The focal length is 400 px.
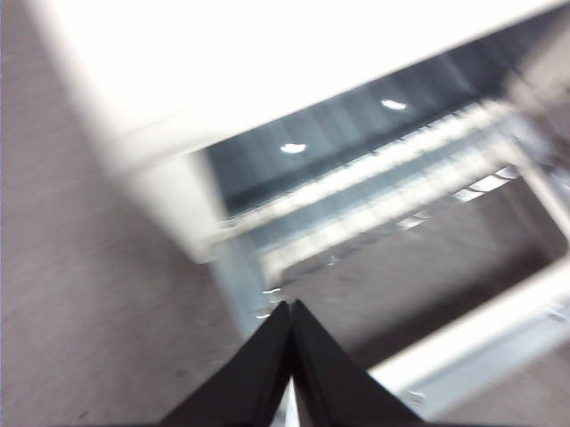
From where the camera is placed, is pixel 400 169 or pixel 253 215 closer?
pixel 253 215

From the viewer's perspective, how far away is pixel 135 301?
12.72 inches

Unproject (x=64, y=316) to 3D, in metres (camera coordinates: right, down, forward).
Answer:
(-0.177, 0.080, 0.316)

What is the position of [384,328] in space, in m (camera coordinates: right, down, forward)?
(0.074, 0.092, 0.326)

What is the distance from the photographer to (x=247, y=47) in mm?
150

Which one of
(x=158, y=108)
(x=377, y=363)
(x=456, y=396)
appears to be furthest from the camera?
(x=377, y=363)

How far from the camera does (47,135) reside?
366 millimetres

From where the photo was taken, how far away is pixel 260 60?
14.7cm

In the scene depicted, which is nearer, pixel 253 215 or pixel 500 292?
pixel 253 215

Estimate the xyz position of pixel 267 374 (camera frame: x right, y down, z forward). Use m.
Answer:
(-0.005, 0.033, 0.082)

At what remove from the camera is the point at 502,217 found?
1.193 ft

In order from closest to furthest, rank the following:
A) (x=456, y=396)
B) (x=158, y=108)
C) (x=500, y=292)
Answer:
1. (x=158, y=108)
2. (x=456, y=396)
3. (x=500, y=292)

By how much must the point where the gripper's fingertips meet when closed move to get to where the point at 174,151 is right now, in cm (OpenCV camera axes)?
(-4.2, -5.2, 1.9)

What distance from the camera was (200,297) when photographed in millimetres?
326

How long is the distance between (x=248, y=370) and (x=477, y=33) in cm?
15.9

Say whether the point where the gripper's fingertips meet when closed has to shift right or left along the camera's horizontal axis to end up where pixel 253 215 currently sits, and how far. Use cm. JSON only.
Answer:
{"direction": "left", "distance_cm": 3.0}

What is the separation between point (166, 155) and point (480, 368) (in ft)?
0.88

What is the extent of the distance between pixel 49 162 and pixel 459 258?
366 millimetres

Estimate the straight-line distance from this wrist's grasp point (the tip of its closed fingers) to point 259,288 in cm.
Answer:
21.2

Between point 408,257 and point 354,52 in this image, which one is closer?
point 354,52

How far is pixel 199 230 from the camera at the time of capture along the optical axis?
0.25 m

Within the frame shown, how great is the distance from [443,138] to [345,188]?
0.09m

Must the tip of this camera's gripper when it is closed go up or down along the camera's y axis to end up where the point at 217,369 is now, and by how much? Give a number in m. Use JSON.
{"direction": "down", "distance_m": 0.089}

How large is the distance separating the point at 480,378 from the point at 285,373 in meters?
0.24

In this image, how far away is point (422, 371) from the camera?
28.5cm

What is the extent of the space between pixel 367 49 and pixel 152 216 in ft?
0.82

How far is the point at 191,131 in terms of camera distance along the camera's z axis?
0.14 meters
